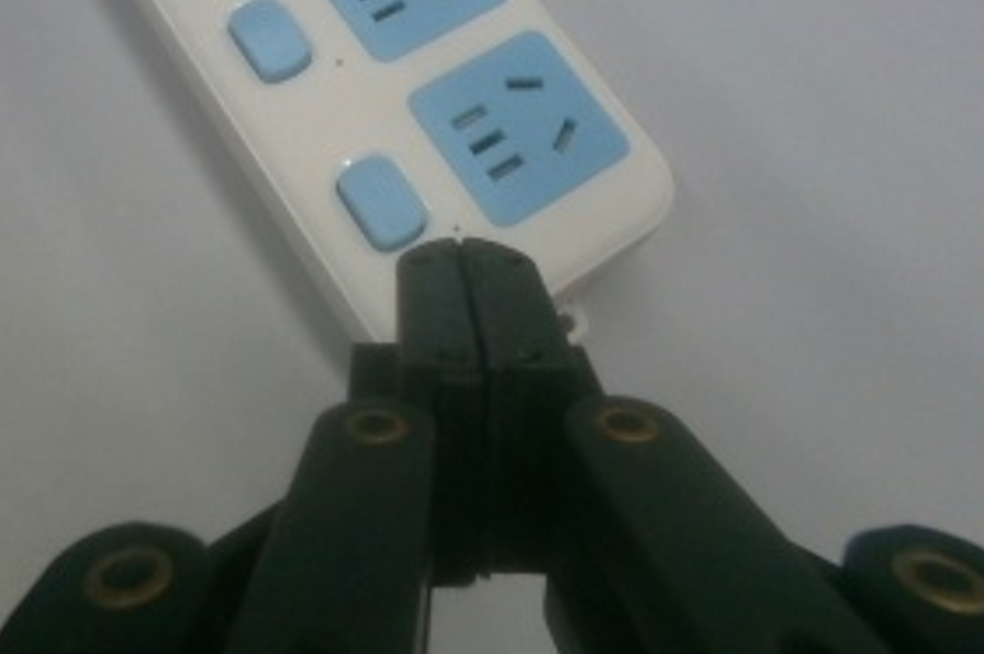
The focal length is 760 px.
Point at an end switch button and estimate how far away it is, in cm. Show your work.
Position in the image: (383, 204)
Edge pixels: (354, 220), (406, 185)
Span in the image = sqrt((406 - 354)^2 + (220 - 185)^2) = 63 px
Real span: about 1.2 cm
Depth = focal length * real span / span in the image = 760 * 1.2 / 63 = 14.5 cm
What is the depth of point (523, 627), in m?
0.152
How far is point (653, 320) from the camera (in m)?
0.174
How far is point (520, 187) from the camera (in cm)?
15.0
